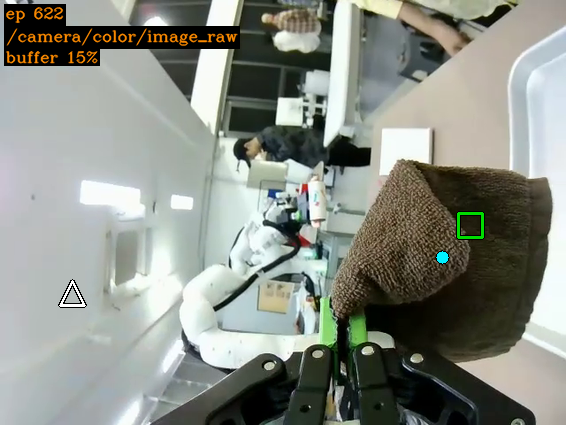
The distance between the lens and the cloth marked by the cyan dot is eleven centimetres.
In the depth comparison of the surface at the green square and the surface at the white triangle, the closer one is the surface at the green square.
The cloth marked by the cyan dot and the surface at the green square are three centimetres apart.
